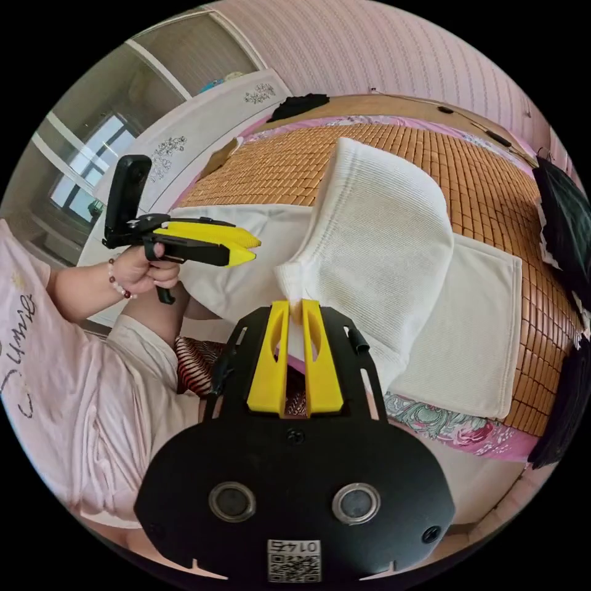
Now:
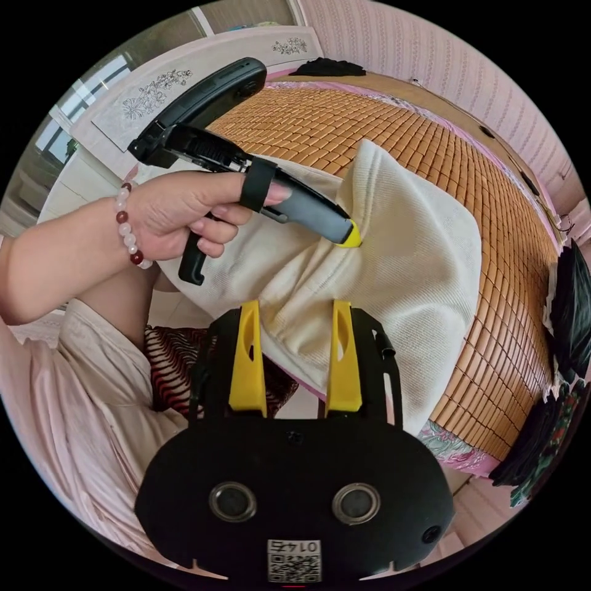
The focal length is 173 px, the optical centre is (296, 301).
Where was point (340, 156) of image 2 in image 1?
[298, 188]
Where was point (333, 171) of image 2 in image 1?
[291, 201]
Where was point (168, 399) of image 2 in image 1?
[191, 387]
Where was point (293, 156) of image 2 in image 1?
[265, 199]
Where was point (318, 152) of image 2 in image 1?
[282, 190]
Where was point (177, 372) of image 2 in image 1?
[197, 364]
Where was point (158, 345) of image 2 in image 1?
[186, 348]
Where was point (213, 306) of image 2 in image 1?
[218, 306]
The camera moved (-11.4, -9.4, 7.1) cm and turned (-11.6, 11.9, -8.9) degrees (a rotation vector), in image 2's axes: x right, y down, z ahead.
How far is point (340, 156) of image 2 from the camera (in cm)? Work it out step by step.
Match in image 1: (298, 188)
Lens distortion: too large to triangulate
Depth by eye ≈ 28.1 cm
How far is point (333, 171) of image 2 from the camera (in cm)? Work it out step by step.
Match in image 1: (291, 201)
Lens distortion: too large to triangulate
Depth by eye ≈ 27.0 cm
